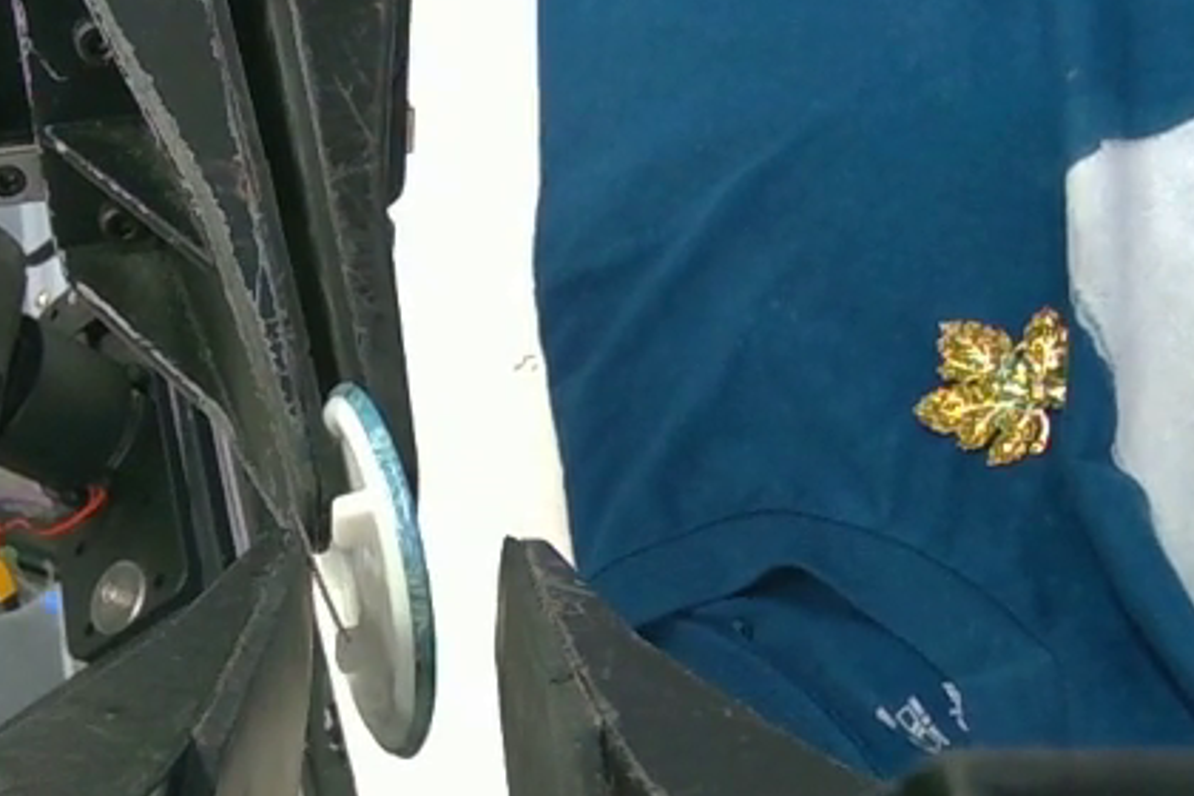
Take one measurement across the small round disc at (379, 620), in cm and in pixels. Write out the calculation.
Actual size ≈ 4.1 cm
Opposite edges: (346, 384), (398, 755)
Size in the image = √((398 - 346)² + (755 - 384)²) = 375 px
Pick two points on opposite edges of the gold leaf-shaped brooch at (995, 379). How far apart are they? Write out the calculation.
Actual size ≈ 3.2 cm
Opposite edges: (938, 362), (1063, 399)
Size in the image = √((1063 - 938)² + (399 - 362)²) = 130 px
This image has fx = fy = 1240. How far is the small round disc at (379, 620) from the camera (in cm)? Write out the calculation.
Distance from the camera = focal length × actual size / size in the image = 1240 × 4.1 / 375 = 13.6 cm
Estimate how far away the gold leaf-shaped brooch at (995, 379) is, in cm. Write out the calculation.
Distance from the camera = focal length × actual size / size in the image = 1240 × 3.2 / 130 = 30.5 cm
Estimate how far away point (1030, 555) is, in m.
0.303
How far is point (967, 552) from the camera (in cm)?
31.2
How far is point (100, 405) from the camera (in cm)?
51.1
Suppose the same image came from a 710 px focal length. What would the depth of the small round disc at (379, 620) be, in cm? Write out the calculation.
Distance from the camera = focal length × actual size / size in the image = 710 × 4.1 / 375 = 7.8 cm
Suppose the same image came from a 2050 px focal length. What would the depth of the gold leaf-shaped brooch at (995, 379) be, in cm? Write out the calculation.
Distance from the camera = focal length × actual size / size in the image = 2050 × 3.2 / 130 = 50.5 cm
